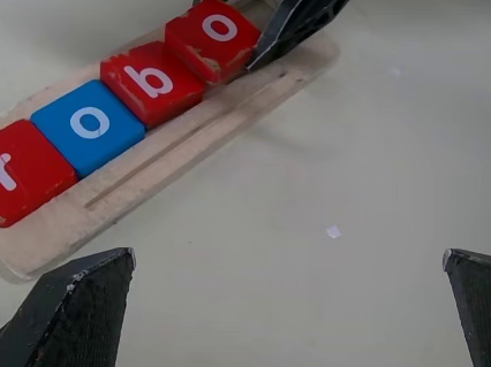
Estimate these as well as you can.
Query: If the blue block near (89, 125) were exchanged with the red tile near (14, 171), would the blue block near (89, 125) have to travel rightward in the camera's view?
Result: No
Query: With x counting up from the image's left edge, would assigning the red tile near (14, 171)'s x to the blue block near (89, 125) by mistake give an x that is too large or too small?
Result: Too small
